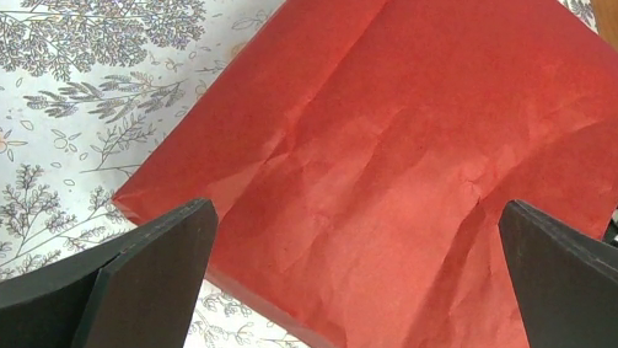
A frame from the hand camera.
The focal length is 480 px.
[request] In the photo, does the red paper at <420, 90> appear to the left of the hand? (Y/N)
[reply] N
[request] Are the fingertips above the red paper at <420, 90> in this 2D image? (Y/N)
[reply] N
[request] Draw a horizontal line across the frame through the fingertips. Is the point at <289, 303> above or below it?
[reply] below
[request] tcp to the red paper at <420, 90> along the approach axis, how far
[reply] 0.144 m
